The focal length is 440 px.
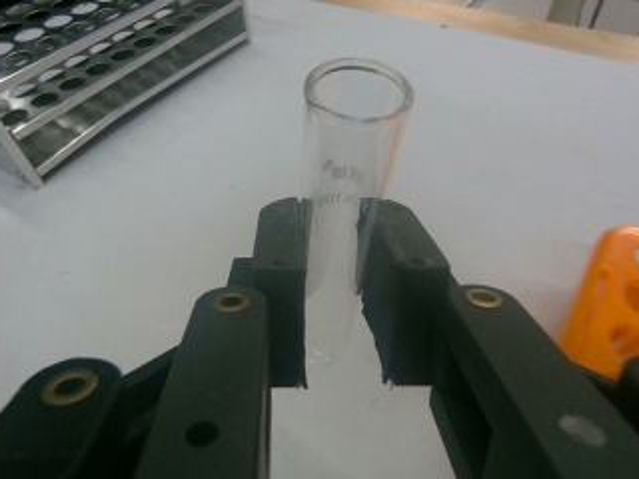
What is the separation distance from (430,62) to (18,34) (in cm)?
31.6

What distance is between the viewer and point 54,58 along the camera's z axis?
10.54 inches

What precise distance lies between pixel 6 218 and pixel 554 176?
0.355 metres

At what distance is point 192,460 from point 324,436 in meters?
0.151

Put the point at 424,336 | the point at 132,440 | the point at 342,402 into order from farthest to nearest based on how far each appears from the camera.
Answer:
the point at 342,402, the point at 424,336, the point at 132,440

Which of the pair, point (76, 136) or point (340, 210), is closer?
point (340, 210)

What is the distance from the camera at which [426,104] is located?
0.339 meters

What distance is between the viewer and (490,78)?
36.1 cm

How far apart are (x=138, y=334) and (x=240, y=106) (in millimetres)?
206

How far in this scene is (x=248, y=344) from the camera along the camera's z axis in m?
0.063

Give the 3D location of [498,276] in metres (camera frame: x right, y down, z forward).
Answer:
(0.094, 0.020, 0.233)

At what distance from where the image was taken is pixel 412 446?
0.179m

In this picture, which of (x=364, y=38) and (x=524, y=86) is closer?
(x=524, y=86)

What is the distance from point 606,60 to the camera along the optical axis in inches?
14.63

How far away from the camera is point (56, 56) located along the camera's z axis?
269 mm

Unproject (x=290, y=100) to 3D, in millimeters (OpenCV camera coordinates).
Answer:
(-24, -113, 351)

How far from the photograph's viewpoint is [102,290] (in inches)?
9.26
